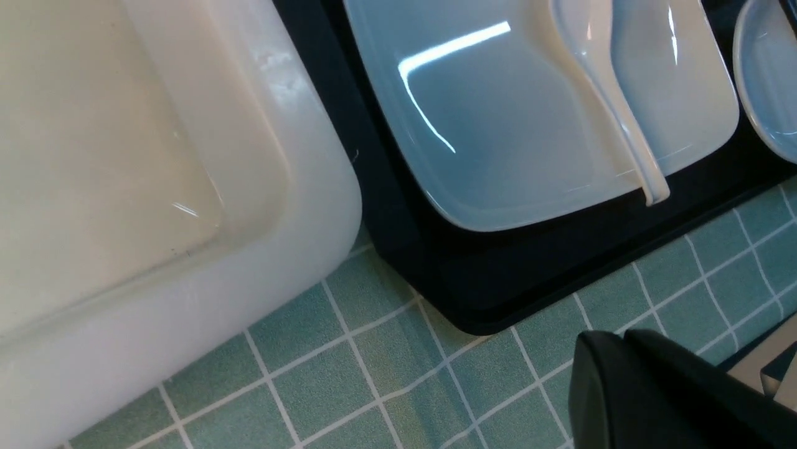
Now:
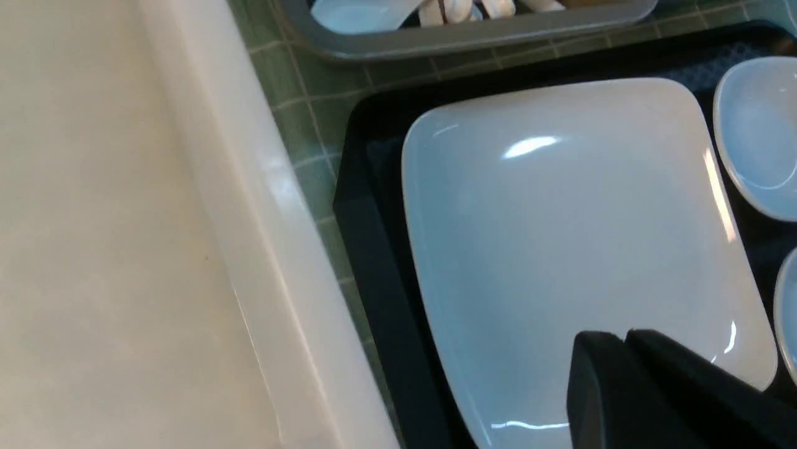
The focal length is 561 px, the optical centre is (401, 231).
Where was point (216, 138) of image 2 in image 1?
out of view
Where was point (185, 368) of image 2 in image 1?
[108, 142]
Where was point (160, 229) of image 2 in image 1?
out of view
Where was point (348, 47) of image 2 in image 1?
out of view
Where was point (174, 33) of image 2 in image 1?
out of view
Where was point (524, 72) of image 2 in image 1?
out of view
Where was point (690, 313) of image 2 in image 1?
[649, 72]
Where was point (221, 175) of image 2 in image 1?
out of view
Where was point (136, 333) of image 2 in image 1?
[46, 106]
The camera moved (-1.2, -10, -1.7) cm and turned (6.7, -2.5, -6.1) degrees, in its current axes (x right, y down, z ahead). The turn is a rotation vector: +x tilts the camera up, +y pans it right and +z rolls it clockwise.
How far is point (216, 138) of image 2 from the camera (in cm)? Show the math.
Same point in image 1: out of view, so can't triangulate
Estimated depth ≈ 20.4 cm
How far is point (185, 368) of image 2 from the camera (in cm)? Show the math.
Same point in image 1: (108, 142)
Lens distortion: small
Corrected for the turn = (108, 142) rotated by (-6.7, 2.5, 6.1) degrees = (150, 181)
Shift in y = 181 − 368 = -187 px
Pixels from centre = 181 − 231 = -50 px
Depth = (focal length × move down − pixels from centre × move ahead) / shift = (561 × (-10) − (-50) × (-1.7)) / (-187) = (-5610 − 85) / (-187) = -5695 / (-187) = 30.5 cm
